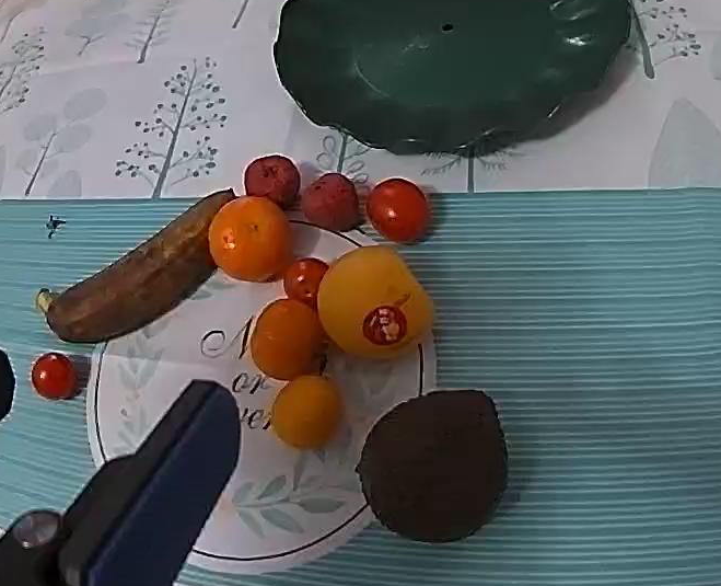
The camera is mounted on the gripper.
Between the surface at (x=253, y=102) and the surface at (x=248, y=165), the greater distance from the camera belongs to the surface at (x=253, y=102).
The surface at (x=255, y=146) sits 42.8 cm from the camera.
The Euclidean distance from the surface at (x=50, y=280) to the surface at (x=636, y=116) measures 39.2 cm.
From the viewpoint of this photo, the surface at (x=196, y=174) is 42.9 cm away.
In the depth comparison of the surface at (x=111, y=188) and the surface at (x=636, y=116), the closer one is the surface at (x=636, y=116).
